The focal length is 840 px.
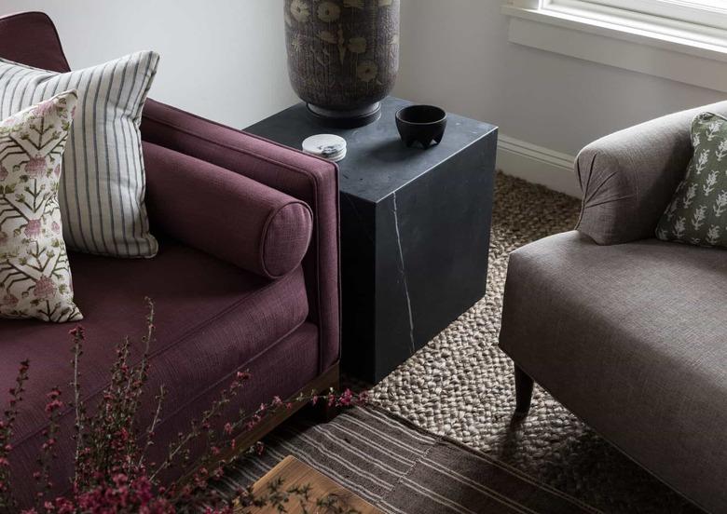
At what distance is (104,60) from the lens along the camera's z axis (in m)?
2.38

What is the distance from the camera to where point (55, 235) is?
1.53 m

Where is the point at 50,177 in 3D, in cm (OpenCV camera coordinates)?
(-56, -14, 151)

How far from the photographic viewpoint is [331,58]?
1.97 metres

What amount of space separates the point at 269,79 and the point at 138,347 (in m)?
1.61

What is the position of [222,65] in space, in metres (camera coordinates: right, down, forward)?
(-0.45, -0.61, 2.70)

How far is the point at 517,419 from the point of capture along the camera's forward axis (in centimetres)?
196

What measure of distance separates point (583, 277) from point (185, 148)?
34.4 inches

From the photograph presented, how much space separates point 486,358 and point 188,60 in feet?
4.24

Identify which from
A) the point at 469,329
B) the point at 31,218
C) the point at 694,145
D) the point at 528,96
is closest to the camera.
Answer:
the point at 31,218

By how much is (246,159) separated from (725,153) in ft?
3.20

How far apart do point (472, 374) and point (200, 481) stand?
4.33 ft

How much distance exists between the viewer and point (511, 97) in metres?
2.90

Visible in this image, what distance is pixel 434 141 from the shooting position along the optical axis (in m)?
2.02

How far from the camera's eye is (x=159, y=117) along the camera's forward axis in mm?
1868

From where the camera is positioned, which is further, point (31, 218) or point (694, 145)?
point (694, 145)

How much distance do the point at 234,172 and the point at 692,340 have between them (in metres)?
0.92

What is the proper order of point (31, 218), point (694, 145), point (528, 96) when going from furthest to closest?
point (528, 96) > point (694, 145) > point (31, 218)

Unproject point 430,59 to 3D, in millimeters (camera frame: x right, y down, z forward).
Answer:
(241, -715, 3039)

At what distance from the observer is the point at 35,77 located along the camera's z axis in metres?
1.70

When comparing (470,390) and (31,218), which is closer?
(31,218)

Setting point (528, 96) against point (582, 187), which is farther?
point (528, 96)

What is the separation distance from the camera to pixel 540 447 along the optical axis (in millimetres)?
1880
